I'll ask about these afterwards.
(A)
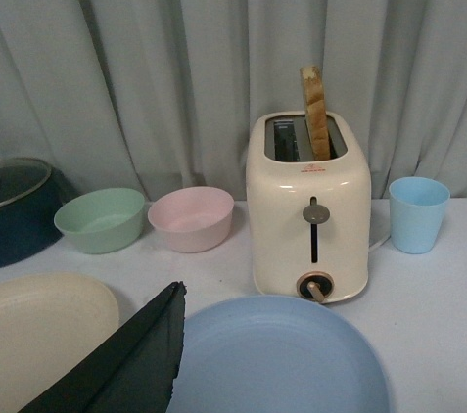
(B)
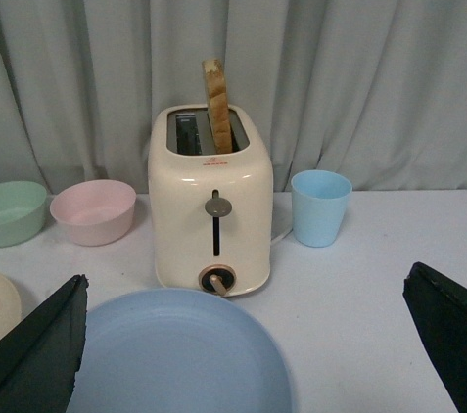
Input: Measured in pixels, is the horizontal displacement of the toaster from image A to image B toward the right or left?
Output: Left
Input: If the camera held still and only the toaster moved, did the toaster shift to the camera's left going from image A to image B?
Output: Yes
